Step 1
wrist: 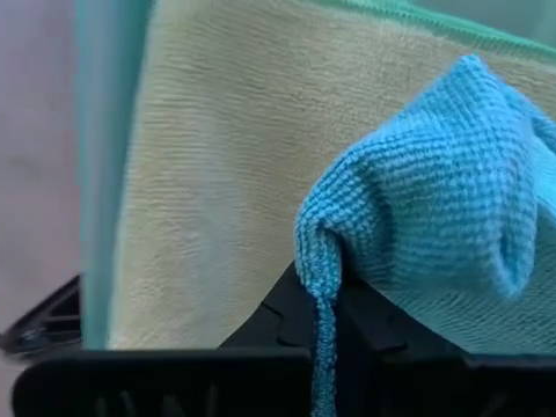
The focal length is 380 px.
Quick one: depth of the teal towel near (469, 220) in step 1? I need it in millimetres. 85 mm
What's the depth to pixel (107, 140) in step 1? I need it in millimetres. 170 mm
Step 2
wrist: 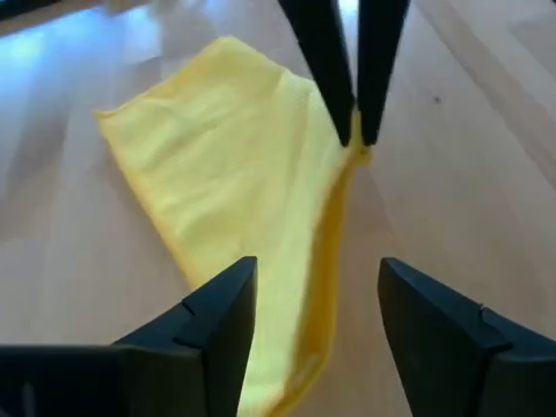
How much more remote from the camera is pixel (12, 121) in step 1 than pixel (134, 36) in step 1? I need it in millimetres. 42 mm
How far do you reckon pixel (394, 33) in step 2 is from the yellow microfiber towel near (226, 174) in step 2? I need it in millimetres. 181 mm
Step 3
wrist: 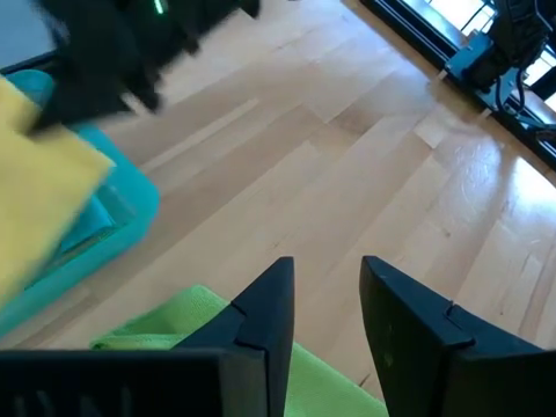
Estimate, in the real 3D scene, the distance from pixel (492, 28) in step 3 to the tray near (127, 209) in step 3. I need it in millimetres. 624 mm
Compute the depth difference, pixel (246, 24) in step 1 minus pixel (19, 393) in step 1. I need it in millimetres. 98 mm
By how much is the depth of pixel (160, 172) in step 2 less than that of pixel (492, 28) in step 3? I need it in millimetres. 320 mm
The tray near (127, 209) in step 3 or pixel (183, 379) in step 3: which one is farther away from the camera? The tray near (127, 209) in step 3
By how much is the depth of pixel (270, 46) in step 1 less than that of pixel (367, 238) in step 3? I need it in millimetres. 337 mm
